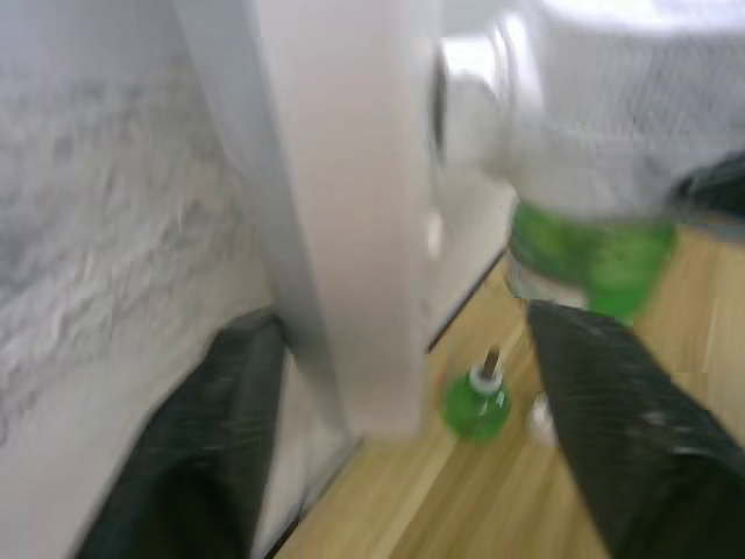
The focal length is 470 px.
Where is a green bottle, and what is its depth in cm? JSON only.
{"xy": [477, 401], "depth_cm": 30.6}
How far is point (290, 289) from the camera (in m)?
0.09
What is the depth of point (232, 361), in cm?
7.0
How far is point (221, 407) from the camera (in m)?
0.06
